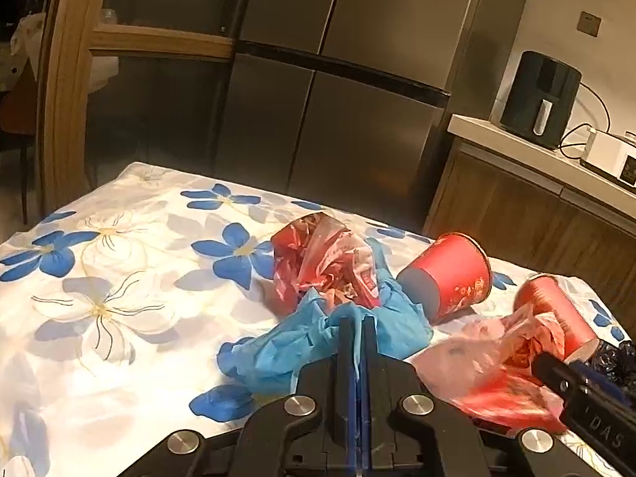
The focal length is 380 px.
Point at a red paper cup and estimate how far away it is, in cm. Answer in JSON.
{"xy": [450, 276], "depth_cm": 32.6}
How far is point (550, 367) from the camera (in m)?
0.194
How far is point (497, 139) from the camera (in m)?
0.888
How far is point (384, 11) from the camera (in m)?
0.811
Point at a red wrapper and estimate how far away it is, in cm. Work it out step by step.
Pixel: (317, 254)
Endpoints: (275, 265), (373, 258)
Apparent size = √((373 - 275)² + (265 - 258)²) = 98 px
Physical size ≈ 7.5 cm
Depth = focal length · physical size / apparent size = 380 · 7.5 / 98 = 29.1 cm
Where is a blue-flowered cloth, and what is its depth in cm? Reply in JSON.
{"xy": [91, 337], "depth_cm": 19.2}
